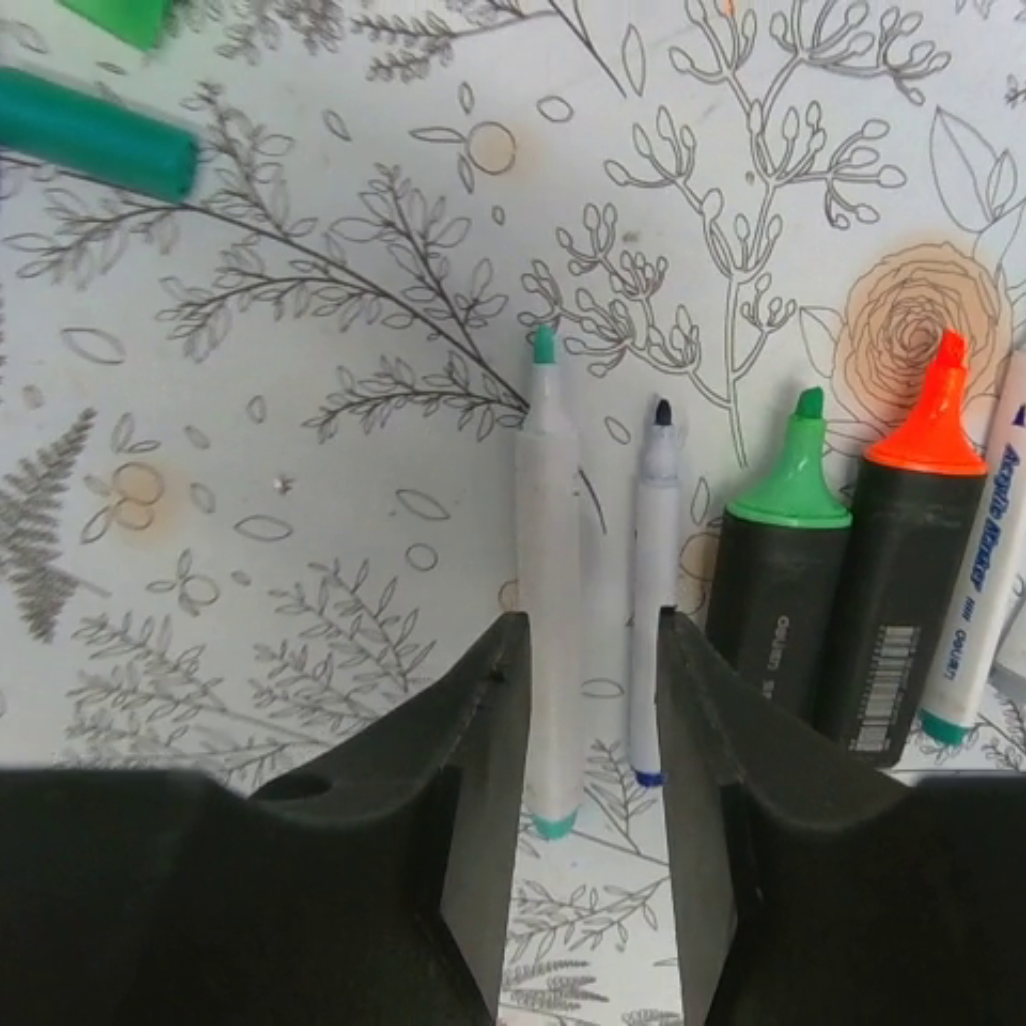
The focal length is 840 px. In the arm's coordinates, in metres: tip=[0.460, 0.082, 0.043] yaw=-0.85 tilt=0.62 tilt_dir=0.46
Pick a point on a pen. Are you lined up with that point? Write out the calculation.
Pen: at (659, 486)
Going straight down, the gripper lands at: (569, 571)
Gap right in the picture ≈ 0.019 m
Gap up in the picture ≈ 0.020 m
Picture right, in the arm's axes = (cos(yaw), sin(yaw)) = (cos(-0.85), sin(-0.85)) = (0.660, -0.751)
Picture up, in the arm's axes = (-sin(yaw), cos(yaw)) = (0.751, 0.660)
Move = gap right * picture right + gap up * picture up = 0.019 * (0.660, -0.751) + 0.020 * (0.751, 0.660) = (0.028, -0.001) m
Goal = tip + move = (0.460, 0.082) + (0.028, -0.001) = (0.488, 0.081) m
Distance to move = sqrt(0.028^2 + (-0.001)^2) = 0.028 m
Lined up (within 0.02 m)? 0.028 >= 0.02, so no
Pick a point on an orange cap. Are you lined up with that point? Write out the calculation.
Orange cap: at (930, 443)
Going straight down, the gripper lands at: (569, 571)
Gap right in the picture ≈ 0.073 m
Gap up in the picture ≈ 0.027 m
Picture right, in the arm's axes = (cos(yaw), sin(yaw)) = (cos(-0.85), sin(-0.85)) = (0.660, -0.751)
Picture up, in the arm's axes = (-sin(yaw), cos(yaw)) = (0.751, 0.660)
Move = gap right * picture right + gap up * picture up = 0.073 * (0.660, -0.751) + 0.027 * (0.751, 0.660) = (0.068, -0.037) m
Goal = tip + move = (0.460, 0.082) + (0.068, -0.037) = (0.528, 0.045) m
Distance to move = sqrt(0.068^2 + (-0.037)^2) = 0.077 m
Lined up (within 0.02 m)? 0.077 >= 0.02, so no
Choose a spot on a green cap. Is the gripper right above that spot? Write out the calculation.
Green cap: at (794, 496)
Going straight down, the gripper lands at: (569, 571)
Gap right in the picture ≈ 0.045 m
Gap up in the picture ≈ 0.018 m
Picture right, in the arm's axes = (cos(yaw), sin(yaw)) = (cos(-0.85), sin(-0.85)) = (0.660, -0.751)
Picture up, in the arm's axes = (-sin(yaw), cos(yaw)) = (0.751, 0.660)
Move = gap right * picture right + gap up * picture up = 0.045 * (0.660, -0.751) + 0.018 * (0.751, 0.660) = (0.043, -0.022) m
Goal = tip + move = (0.460, 0.082) + (0.043, -0.022) = (0.503, 0.060) m
Distance to move = sqrt(0.043^2 + (-0.022)^2) = 0.048 m
Lined up (within 0.02 m)? 0.048 >= 0.02, so no
